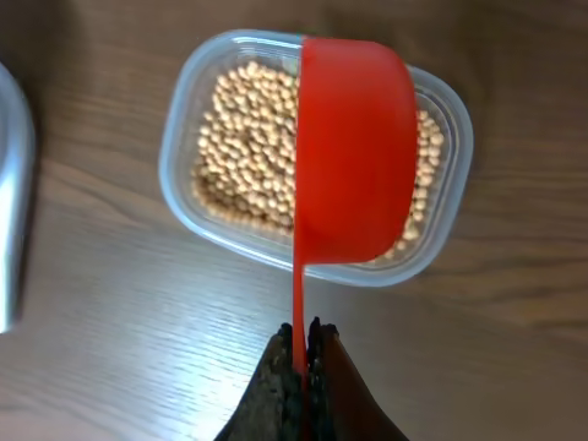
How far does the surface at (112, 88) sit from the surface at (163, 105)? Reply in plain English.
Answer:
Close to 4.3 cm.
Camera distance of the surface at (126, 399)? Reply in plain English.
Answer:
Close to 32.5 cm.
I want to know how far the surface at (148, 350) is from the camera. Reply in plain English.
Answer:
Close to 31.6 cm.
